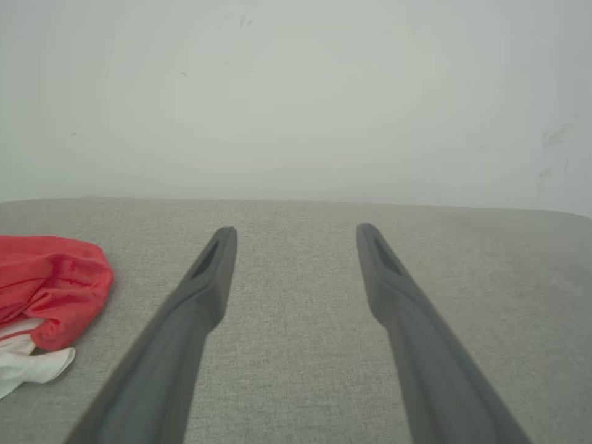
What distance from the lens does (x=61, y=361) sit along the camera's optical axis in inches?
8.27

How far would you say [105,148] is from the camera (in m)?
0.59

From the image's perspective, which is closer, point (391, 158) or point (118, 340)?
point (118, 340)

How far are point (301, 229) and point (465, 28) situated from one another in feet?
1.69

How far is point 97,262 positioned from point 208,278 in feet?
0.79

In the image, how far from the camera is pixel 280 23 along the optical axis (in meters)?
0.51

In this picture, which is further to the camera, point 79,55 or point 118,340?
point 79,55

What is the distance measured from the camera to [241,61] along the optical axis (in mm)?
533

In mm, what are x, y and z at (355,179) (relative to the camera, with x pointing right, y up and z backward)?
(134, 97, -677)

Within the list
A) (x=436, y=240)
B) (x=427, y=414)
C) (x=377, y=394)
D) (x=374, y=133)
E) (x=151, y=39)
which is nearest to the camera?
(x=427, y=414)

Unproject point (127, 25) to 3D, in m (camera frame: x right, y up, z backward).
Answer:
(-0.277, 0.324, -0.489)

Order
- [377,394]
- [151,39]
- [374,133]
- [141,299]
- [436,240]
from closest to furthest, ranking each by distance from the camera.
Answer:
[377,394] → [141,299] → [436,240] → [151,39] → [374,133]

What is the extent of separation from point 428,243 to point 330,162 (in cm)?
31.8

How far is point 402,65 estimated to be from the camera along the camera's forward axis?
563 mm

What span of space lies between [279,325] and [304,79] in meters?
0.47

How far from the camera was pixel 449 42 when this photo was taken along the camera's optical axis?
55.1 cm

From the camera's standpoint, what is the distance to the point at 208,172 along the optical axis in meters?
0.63

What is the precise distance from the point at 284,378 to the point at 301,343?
0.03 m

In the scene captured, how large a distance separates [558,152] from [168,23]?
2.963ft

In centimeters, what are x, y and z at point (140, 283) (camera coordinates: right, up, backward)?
(-14.7, -5.8, -29.1)

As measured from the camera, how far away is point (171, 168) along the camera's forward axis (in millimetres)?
621

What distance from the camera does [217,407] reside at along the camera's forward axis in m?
0.20

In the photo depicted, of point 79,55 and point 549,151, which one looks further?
point 549,151
